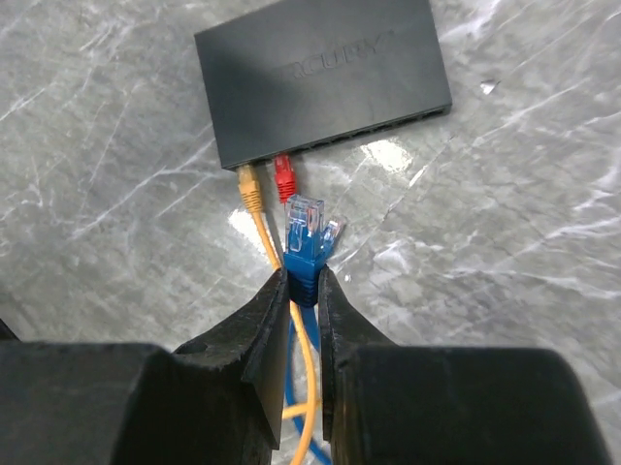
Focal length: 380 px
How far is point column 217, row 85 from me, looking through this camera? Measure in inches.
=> About 10.6 inches.
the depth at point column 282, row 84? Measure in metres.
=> About 0.257 metres.
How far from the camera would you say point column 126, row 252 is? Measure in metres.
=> About 0.322 metres.
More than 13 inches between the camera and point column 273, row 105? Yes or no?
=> No.
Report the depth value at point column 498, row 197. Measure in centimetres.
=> About 24.9 centimetres.
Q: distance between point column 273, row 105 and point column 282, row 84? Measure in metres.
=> About 0.015 metres.
